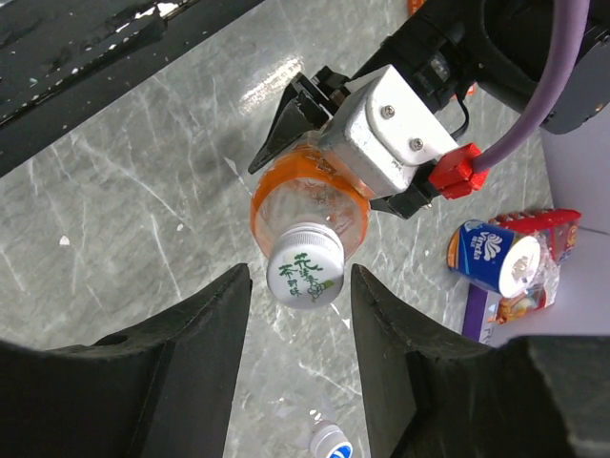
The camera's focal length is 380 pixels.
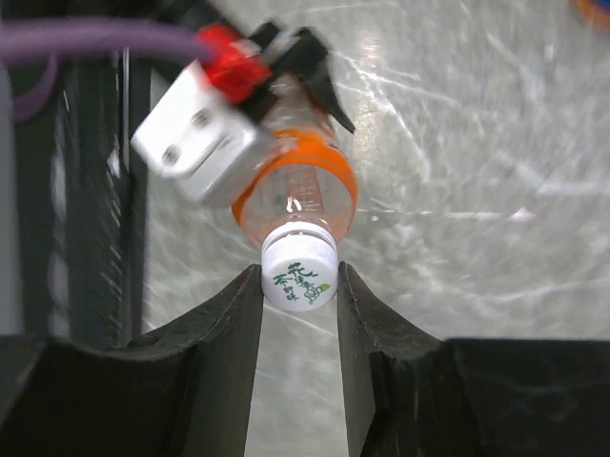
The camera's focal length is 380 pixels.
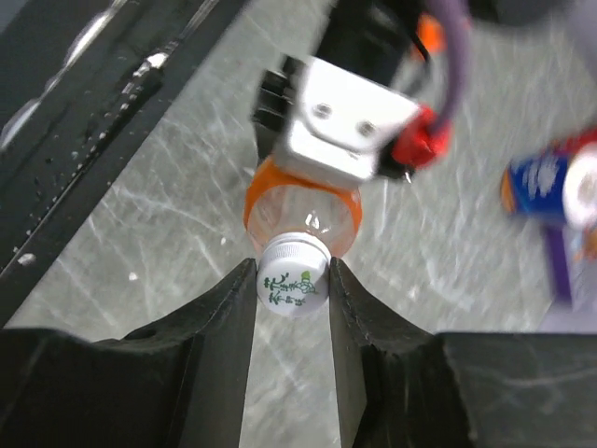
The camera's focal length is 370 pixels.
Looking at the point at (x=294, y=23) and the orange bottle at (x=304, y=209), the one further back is the point at (x=294, y=23).
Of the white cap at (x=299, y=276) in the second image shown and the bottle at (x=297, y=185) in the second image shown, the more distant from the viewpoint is the bottle.
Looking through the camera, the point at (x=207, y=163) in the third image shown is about 42.3 cm away.
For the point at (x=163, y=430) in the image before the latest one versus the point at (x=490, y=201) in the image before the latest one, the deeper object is the point at (x=490, y=201) in the image before the latest one.
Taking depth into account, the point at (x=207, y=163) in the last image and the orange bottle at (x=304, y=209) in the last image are 28.5 cm apart.
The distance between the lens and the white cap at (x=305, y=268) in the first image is 14.2 cm.
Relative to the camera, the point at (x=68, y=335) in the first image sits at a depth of 37.8 cm.
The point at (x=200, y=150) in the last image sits 41.8 cm from the camera.
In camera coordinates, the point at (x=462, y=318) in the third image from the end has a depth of 72.7 cm.
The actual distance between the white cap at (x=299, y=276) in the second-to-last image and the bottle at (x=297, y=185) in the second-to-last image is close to 4.6 cm.
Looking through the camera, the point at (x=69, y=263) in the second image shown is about 42.5 cm away.
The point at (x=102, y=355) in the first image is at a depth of 6.0 cm.
